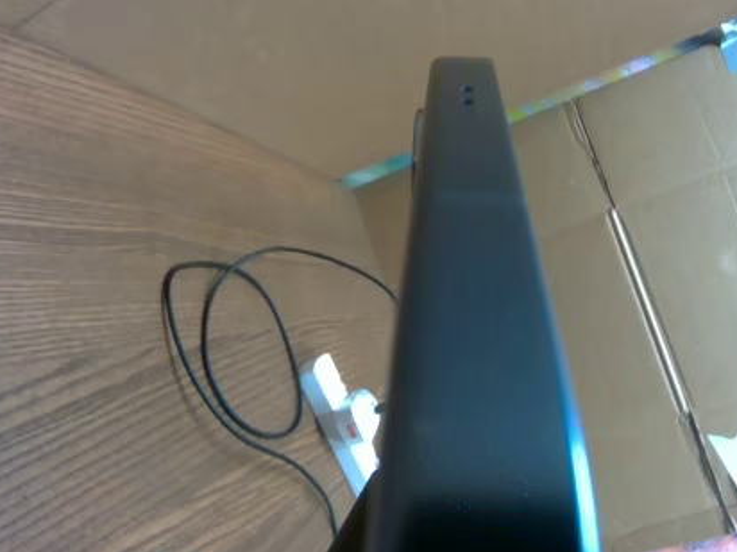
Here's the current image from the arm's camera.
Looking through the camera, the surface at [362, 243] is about 1.085 m away.
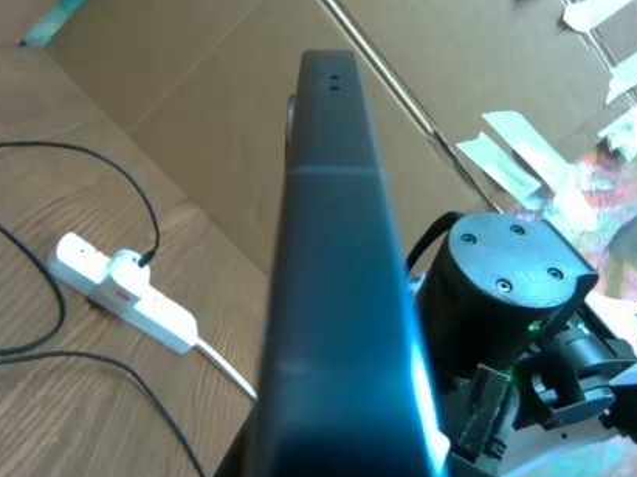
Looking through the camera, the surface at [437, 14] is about 0.895 m away.
